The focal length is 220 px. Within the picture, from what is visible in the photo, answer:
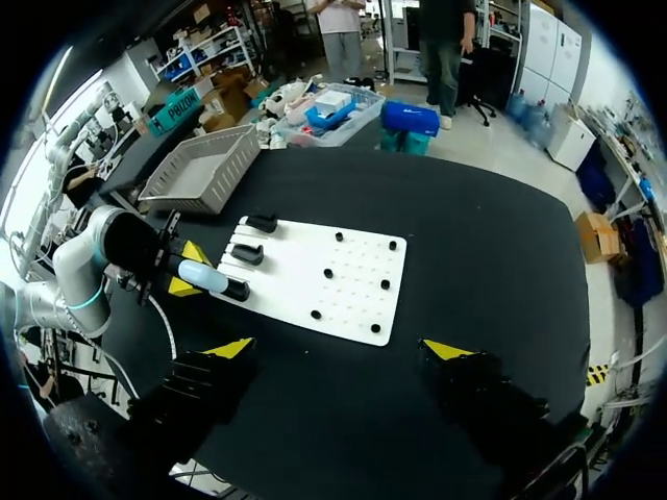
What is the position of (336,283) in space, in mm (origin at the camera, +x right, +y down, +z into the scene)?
(-3, 31, 305)

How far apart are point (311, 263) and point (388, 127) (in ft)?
3.90

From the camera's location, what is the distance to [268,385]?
0.26 meters

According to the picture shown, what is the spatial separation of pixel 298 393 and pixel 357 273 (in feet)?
0.62

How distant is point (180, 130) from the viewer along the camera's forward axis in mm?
902

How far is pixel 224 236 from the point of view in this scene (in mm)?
386

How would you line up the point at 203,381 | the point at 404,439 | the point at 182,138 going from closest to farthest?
1. the point at 203,381
2. the point at 404,439
3. the point at 182,138

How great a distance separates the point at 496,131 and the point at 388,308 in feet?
8.16

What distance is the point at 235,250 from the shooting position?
325 mm

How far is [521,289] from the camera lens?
26.2 centimetres

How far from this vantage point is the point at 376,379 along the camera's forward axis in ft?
0.82

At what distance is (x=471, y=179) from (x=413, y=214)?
0.17 m

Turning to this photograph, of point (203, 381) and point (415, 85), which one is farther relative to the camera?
point (415, 85)

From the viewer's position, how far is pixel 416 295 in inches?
11.40

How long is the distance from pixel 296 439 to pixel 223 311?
22.9 centimetres

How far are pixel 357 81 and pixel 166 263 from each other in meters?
1.37

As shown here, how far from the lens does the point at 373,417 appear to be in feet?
0.75

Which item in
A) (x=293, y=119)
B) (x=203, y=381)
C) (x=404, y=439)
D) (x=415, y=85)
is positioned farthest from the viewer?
(x=415, y=85)

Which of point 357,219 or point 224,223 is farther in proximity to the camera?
point 224,223

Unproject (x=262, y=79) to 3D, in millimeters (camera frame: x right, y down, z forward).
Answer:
(-1027, -2463, 2077)

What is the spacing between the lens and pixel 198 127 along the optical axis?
3.460 feet

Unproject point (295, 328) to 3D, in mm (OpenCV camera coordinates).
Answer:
(-60, 94, 294)

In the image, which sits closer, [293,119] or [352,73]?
[293,119]
